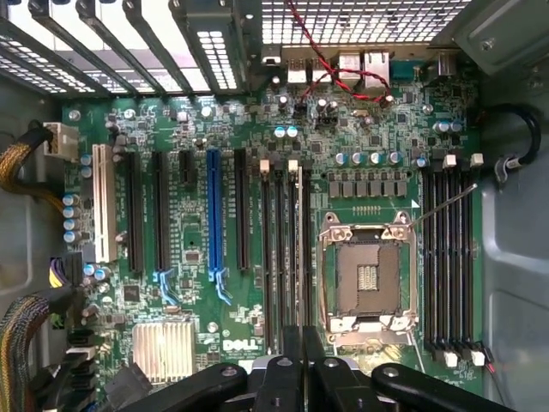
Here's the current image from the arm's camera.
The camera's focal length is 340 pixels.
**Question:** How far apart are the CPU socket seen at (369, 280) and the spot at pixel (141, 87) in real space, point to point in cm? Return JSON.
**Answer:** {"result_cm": 22.2}

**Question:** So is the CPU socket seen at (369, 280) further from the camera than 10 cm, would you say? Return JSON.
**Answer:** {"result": true}

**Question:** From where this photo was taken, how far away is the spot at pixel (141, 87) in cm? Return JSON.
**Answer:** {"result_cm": 24.2}

